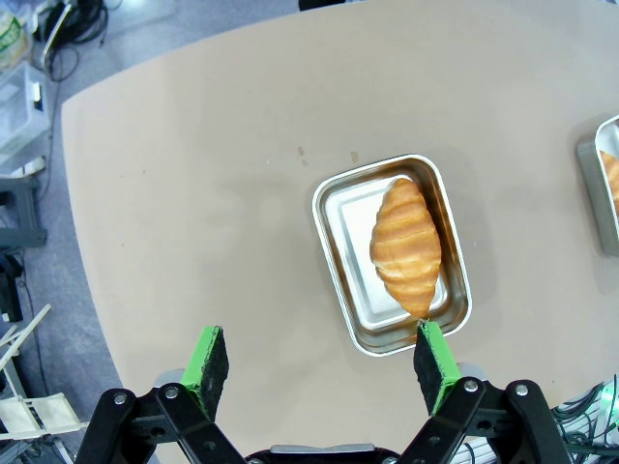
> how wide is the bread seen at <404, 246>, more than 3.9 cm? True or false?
true
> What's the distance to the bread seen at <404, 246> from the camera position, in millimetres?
331 mm
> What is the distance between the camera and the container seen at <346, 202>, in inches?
14.5 in
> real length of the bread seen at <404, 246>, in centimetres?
13.5 cm
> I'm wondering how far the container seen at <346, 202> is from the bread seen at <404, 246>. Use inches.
3.1 in
